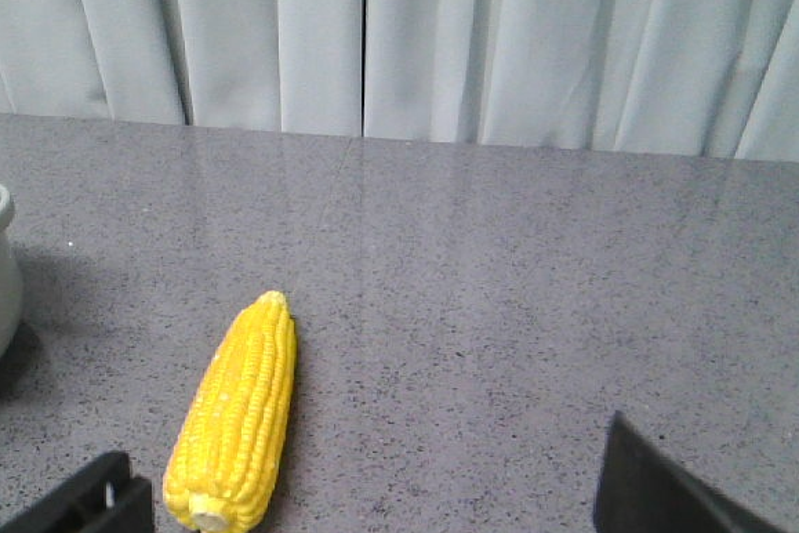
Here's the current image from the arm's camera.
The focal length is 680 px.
**Question:** Is the corn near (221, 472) left or right of the robot hand? Use a full sentence.
**Answer:** In this image, the corn sits on the gripper's left.

